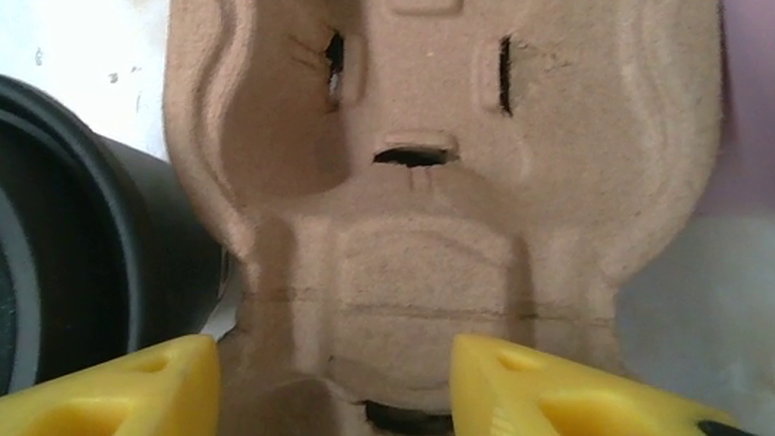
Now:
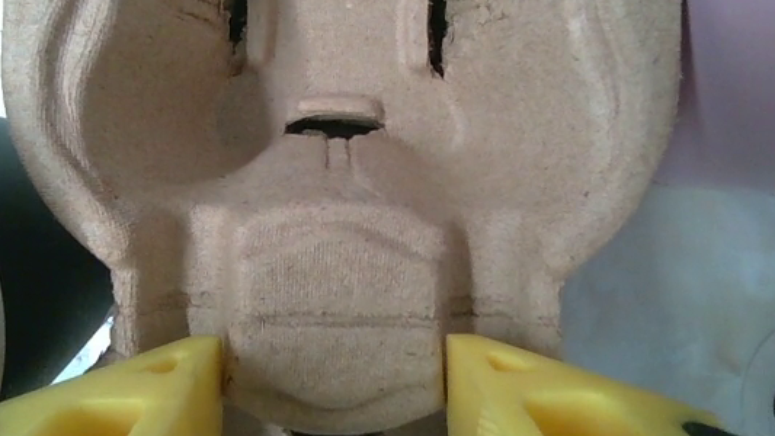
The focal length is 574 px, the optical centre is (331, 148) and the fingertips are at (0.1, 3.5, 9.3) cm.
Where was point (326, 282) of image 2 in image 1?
[412, 280]
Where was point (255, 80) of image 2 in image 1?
[348, 116]
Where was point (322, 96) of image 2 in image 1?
[405, 131]
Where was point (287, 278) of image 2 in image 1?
[380, 275]
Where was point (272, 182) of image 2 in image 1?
[366, 199]
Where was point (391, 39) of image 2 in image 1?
[467, 83]
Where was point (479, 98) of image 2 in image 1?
[544, 134]
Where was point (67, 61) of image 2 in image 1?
[212, 97]
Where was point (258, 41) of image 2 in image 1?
[352, 83]
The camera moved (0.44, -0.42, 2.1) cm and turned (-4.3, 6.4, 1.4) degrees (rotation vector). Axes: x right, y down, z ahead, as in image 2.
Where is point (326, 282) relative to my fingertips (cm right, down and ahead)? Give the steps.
Match in image 1: (412, 280)
Lens distortion: small
Corrected for the turn = (412, 280) rotated by (4.3, -6.4, -1.4) degrees = (349, 233)
Disparity in y = 233 − 282 = -49 px
Pixels from centre = 233 − 148 = 85 px
Depth = (focal length × move down − pixels from centre × move ahead) ÷ disparity = (574 × (-0.42) − 85 × 2.1) ÷ (-49) = (-241.08 − 178.5) ÷ (-49) = -419.58 ÷ (-49) = 8.6 cm
Right of the camera = (x − centre x) × depth ÷ focal length = (326 − 331) × 8.6 ÷ 574 = -0.1 cm
Down from the camera = (y − centre y) × depth ÷ focal length = (282 − 148) × 8.6 ÷ 574 = 2.0 cm
From the fingertips = (right, down, depth) − fingertips = (-0.1, 2.0, 8.6) − (0.1, 3.5, 9.3) = (-0.2, -1.5, -0.7) cm
Would closing now pinch that exact spot? maybe
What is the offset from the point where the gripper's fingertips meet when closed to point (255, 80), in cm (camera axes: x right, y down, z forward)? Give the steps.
Match in image 1: (348, 116)
Lens distortion: small
Corrected for the turn = (348, 116) rotated by (4.3, -6.4, -1.4) degrees = (282, 73)
Disparity in x = 282 − 255 = 27 px
Pixels from centre = 282 − 331 = -49 px
Depth = (focal length × move right − pixels from centre × move ahead) ÷ disparity = (574 × 0.44 − (-49) × 2.1) ÷ 27 = (252.56 − (-102.9)) ÷ 27 = 355.46 ÷ 27 = 13.2 cm
Right of the camera = (x − centre x) × depth ÷ focal length = (255 − 331) × 13.2 ÷ 574 = -1.7 cm
Down from the camera = (y − centre y) × depth ÷ focal length = (80 − 148) × 13.2 ÷ 574 = -1.6 cm
From the fingertips = (right, down, depth) − fingertips = (-1.7, -1.6, 13.2) − (0.1, 3.5, 9.3) = (-1.8, -5.1, 3.9) cm
Would closing now pinch that exact spot? no
